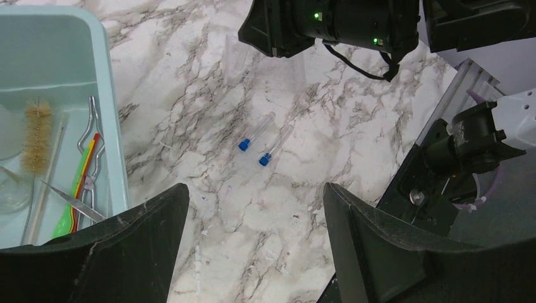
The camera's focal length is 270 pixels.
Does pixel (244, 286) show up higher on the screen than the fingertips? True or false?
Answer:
false
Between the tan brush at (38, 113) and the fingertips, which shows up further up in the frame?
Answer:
the tan brush at (38, 113)
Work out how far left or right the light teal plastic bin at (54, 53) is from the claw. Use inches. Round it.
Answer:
9 in left
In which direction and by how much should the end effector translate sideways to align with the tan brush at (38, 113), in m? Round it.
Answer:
0.28 m left
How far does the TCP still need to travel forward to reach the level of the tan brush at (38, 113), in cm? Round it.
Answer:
18 cm
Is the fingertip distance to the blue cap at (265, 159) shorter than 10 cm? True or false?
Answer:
false
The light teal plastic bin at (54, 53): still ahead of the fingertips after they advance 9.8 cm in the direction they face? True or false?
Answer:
true
